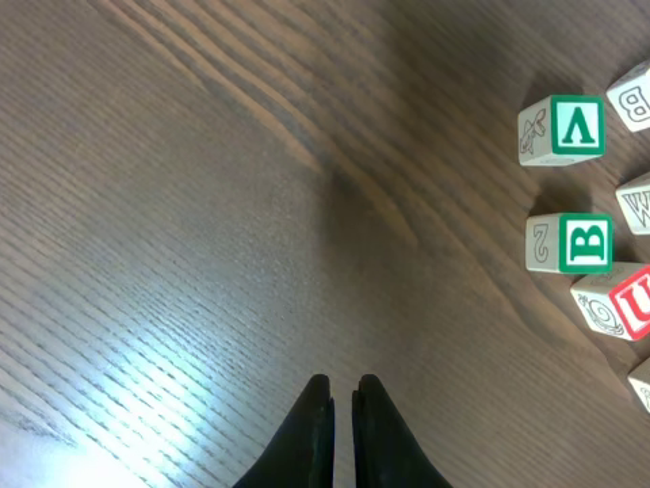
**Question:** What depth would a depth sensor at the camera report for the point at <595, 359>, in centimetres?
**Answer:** Roughly 25.0 centimeters

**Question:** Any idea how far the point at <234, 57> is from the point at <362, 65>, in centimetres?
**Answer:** Roughly 6.7 centimeters

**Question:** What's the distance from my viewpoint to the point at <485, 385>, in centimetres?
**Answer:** Roughly 24.2 centimeters

